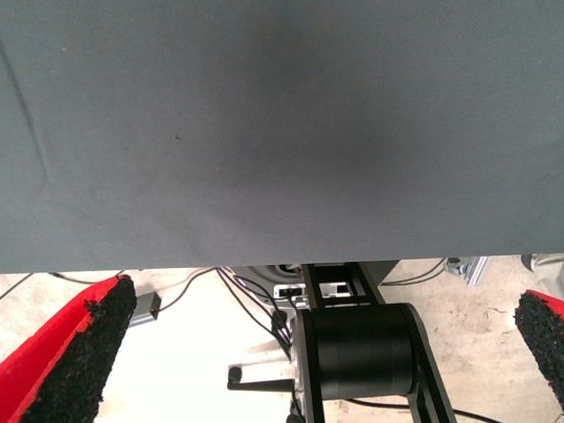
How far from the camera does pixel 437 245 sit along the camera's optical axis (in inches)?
9.95

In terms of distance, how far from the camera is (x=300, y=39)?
0.18 m

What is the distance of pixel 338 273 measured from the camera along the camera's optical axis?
0.83 metres

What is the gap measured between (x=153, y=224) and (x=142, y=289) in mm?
1245

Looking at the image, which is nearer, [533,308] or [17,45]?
[533,308]

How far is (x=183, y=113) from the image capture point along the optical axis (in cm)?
19.6

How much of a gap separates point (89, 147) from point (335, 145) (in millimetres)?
124

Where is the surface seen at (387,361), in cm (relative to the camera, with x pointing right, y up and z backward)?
(13.7, -19.4, -52.6)

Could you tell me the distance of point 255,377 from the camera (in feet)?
5.42

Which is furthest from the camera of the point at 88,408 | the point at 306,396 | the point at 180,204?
the point at 306,396

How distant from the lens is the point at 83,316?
0.259 ft

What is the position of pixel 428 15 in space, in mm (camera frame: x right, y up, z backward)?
(65, 87, -177)

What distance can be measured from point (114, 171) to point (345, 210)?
127 millimetres

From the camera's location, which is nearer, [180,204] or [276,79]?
[276,79]

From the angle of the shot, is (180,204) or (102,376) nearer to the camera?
(102,376)

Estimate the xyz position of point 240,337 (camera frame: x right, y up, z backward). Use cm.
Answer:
(-15.4, -46.6, -151.8)

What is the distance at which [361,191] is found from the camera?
227 mm

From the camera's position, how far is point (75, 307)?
0.260ft

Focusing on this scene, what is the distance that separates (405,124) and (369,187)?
4.0 centimetres

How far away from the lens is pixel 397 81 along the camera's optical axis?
7.58 inches

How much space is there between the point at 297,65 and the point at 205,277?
4.018 feet

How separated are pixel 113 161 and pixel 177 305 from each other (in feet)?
4.21

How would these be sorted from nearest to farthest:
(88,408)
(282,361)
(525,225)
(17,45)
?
(88,408), (17,45), (525,225), (282,361)
